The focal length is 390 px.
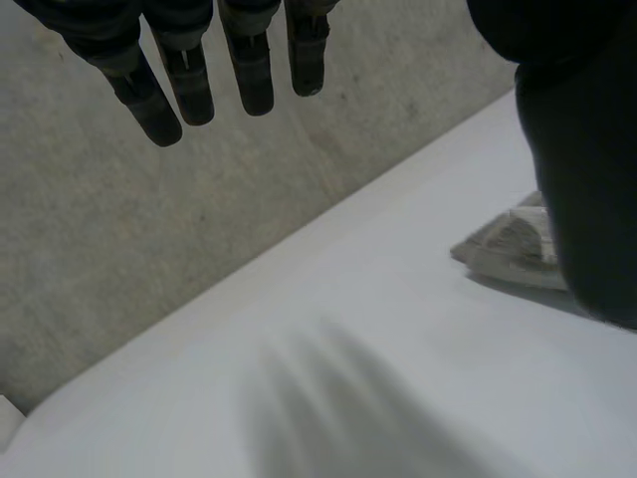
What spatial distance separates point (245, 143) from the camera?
0.614m

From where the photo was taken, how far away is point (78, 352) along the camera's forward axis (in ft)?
1.875

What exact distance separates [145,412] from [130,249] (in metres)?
0.291

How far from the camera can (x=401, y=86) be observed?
0.698 metres

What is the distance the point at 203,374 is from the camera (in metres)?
0.368

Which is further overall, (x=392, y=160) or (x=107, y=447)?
(x=392, y=160)

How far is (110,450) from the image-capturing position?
0.328 metres

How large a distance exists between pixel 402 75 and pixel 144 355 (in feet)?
2.010

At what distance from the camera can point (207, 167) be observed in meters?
0.599

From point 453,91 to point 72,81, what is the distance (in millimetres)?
631

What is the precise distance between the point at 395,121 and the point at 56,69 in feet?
1.715

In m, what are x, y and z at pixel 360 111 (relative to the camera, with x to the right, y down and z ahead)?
(0.072, -0.228, 0.677)

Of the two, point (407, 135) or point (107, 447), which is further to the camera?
point (407, 135)

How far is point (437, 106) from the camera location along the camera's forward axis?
730 millimetres

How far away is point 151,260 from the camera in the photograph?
58.9cm

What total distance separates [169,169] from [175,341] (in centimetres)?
25.3

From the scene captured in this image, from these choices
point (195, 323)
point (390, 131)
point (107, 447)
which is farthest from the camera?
point (390, 131)

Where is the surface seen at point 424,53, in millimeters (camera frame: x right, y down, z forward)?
(191, -343, 705)

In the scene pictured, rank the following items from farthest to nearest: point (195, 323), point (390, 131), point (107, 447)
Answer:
point (390, 131) → point (195, 323) → point (107, 447)

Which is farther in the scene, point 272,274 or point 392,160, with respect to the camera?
point 392,160

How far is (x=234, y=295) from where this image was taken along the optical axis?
0.528m

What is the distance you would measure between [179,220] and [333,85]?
0.336 m

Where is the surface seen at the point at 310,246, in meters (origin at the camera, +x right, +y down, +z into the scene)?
(-0.013, 0.006, 0.553)
